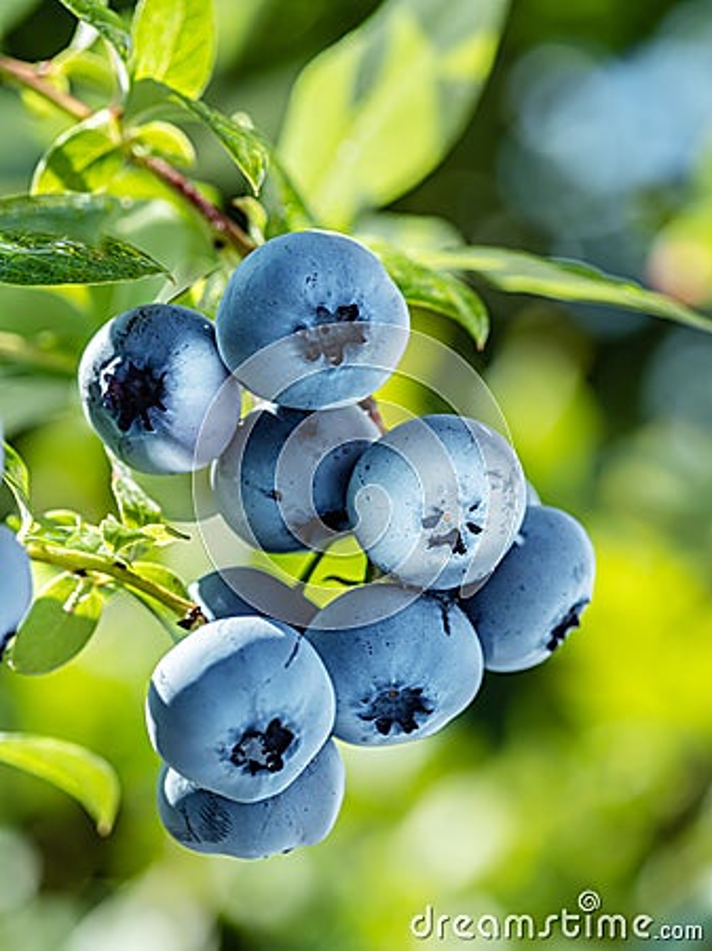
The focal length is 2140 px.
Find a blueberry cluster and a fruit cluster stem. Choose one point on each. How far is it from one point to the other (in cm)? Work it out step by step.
Blueberry cluster: pixel (309, 497), depth ≈ 18.3 cm
Fruit cluster stem: pixel (119, 575), depth ≈ 18.2 cm
Gap across the image ≈ 1.7 cm
Depth gap = 18.3 − 18.2 = 0.1 cm
Straight-line distance = √(gap across the image² + depth gap²) = √(1.7² + 0.1²) = 1.7 cm
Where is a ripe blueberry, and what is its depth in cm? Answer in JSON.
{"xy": [311, 322], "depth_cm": 17.5}
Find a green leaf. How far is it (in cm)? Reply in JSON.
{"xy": [212, 119], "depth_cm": 18.7}
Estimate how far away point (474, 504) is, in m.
0.176
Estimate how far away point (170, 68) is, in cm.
20.9
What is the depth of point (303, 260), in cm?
17.5
